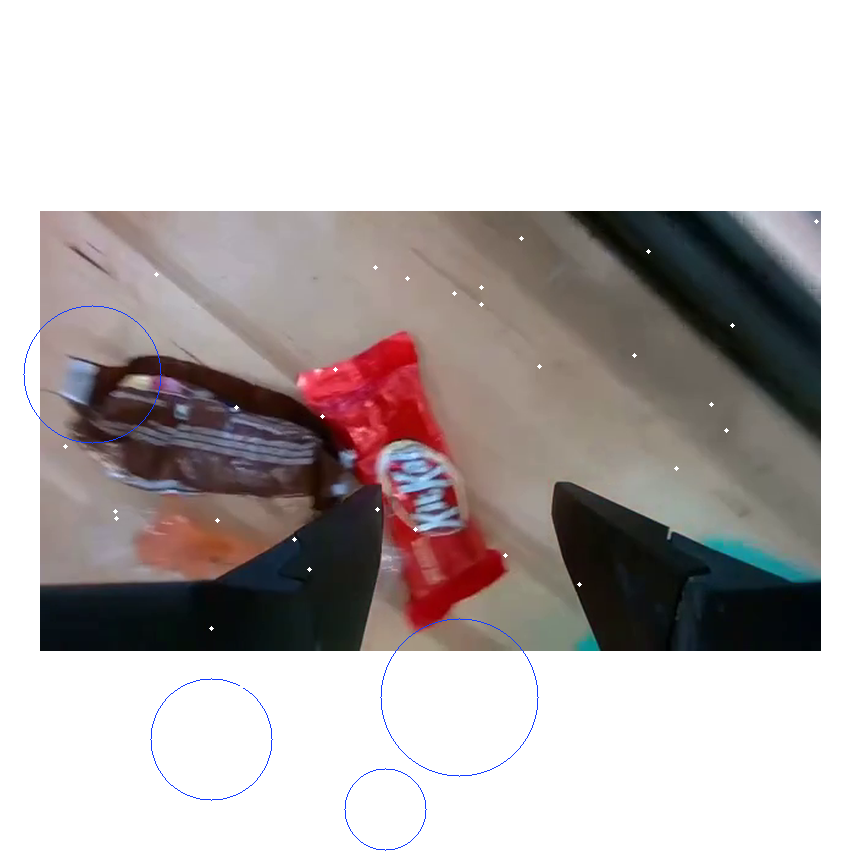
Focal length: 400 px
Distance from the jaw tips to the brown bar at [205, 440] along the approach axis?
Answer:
0.9cm
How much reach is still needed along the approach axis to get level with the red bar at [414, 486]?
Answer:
1.4cm
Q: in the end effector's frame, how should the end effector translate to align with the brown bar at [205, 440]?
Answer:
left: 7.7cm, then up: 1.4cm
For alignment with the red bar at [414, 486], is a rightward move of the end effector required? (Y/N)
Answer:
N
